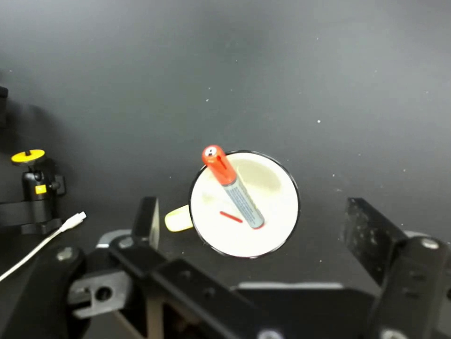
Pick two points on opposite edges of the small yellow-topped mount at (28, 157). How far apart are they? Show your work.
Real size ~ 3.5 cm
Edge pixels: (11, 159), (44, 156)
Size in pixels = sqrt((44 - 11)**2 + (159 - 156)**2) = 33 px
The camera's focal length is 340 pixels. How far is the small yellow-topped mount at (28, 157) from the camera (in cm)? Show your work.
Depth = focal length * real size / size in pixels = 340 * 3.5 / 33 = 36.1 cm
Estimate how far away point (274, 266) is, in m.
0.385
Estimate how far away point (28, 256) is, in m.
0.421
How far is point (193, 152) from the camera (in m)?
0.388
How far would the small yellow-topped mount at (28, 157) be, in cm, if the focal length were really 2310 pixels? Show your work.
Depth = focal length * real size / size in pixels = 2310 * 3.5 / 33 = 245.0 cm
